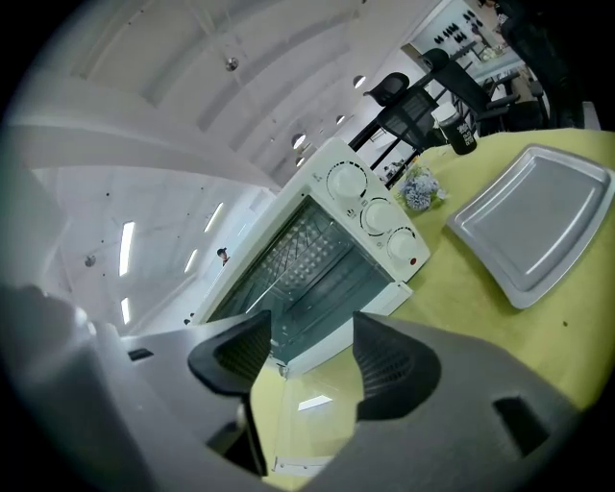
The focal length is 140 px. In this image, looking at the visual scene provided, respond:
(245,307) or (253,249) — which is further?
(245,307)

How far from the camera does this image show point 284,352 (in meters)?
0.330

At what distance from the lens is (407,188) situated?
0.337 metres

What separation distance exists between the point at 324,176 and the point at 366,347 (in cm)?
18.2

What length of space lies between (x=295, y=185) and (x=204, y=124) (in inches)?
148.94

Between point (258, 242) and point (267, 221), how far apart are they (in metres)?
0.034

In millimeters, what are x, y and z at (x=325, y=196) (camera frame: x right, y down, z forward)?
(21, -61, 186)

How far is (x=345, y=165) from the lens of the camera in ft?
0.565

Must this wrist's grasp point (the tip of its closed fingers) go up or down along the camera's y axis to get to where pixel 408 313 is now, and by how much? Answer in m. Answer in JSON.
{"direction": "down", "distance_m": 0.072}

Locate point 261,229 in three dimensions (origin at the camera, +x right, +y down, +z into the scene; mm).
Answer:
(-65, -18, 192)

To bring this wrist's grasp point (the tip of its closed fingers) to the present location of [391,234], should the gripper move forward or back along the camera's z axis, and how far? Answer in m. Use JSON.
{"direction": "forward", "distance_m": 0.099}

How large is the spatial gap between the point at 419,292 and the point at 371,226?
162 millimetres

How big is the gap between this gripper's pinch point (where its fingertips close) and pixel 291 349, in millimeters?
336

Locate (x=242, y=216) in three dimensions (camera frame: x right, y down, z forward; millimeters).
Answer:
(-2623, -1017, 5339)

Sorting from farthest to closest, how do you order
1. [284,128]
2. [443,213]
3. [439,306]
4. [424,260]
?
1. [284,128]
2. [443,213]
3. [424,260]
4. [439,306]

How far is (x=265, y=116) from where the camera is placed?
3.226 metres

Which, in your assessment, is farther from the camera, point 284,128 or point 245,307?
point 284,128

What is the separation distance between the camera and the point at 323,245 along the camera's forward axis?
0.485 metres

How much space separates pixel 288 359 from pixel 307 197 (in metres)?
0.383

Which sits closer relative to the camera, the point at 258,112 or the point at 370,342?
the point at 370,342

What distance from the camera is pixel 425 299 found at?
0.666 feet

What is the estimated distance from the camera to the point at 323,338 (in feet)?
0.970

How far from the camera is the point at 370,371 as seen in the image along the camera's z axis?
6.7 centimetres

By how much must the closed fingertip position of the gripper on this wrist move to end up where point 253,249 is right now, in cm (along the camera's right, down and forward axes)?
(-7.5, -4.3, 9.5)

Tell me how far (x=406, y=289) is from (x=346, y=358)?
0.581 ft

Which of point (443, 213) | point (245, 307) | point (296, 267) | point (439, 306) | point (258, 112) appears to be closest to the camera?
point (439, 306)

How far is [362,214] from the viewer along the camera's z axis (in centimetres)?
19.4
